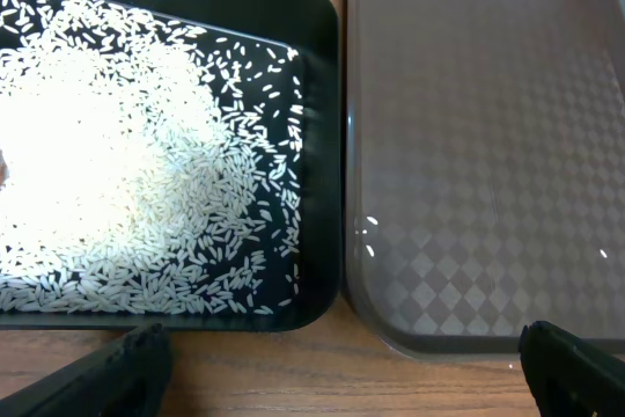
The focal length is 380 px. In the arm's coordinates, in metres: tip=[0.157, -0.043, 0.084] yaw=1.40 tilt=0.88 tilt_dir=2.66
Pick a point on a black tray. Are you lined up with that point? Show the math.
Black tray: at (299, 23)
Where the gripper would land if lowered vertically: (271, 347)
Gap right in the image: about -0.001 m
Gap up in the image: about 0.187 m
Image right, in the arm's axes = (cos(yaw), sin(yaw)) = (cos(1.40), sin(1.40)) = (0.170, 0.985)
Image up, in the arm's axes = (-sin(yaw), cos(yaw)) = (-0.985, 0.170)
Move = gap right * image right + gap up * image up = -0.001 * (0.170, 0.985) + 0.187 * (-0.985, 0.170) = (-0.184, 0.031) m
Goal = tip + move = (0.157, -0.043) + (-0.184, 0.031) = (-0.027, -0.012) m
Length of the move = sqrt((-0.184)^2 + 0.031^2) = 0.187 m
Lined up (within 0.02 m)? 0.187 >= 0.02, so no
